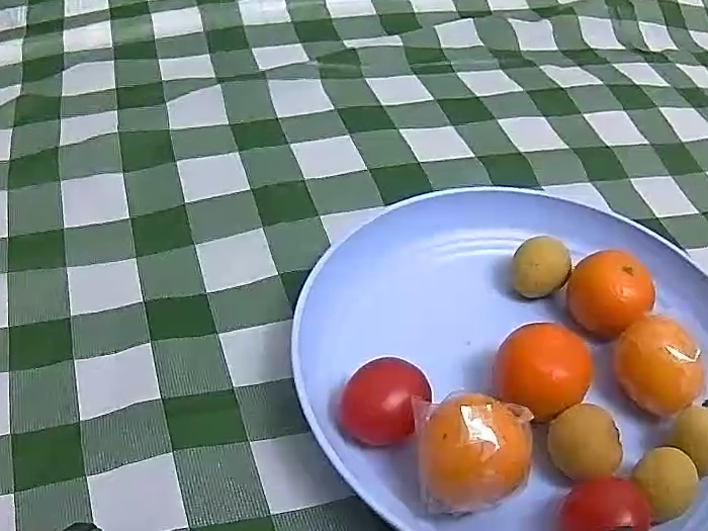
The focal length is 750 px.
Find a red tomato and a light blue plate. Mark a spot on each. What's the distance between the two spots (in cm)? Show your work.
Red tomato: pixel (377, 399), depth: about 26.1 cm
Light blue plate: pixel (417, 284), depth: about 32.4 cm
Gap in the image plane: about 4.9 cm
Depth gap = 32.4 - 26.1 = 6.3 cm
Distance = sqrt(gap in the image plane^2 + depth gap^2) = sqrt(4.9^2 + 6.3^2) = 8.0 cm
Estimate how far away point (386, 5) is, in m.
0.497
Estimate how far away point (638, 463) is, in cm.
26.0
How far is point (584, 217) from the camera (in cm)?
34.1
